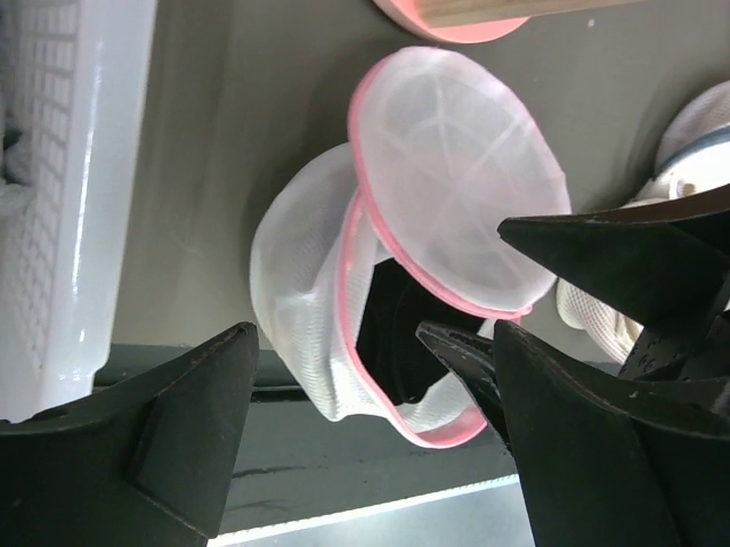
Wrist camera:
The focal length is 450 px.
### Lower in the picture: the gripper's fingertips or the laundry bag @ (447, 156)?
the gripper's fingertips

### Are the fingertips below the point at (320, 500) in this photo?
no

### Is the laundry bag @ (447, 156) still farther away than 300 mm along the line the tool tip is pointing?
no

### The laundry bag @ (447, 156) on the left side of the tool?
no

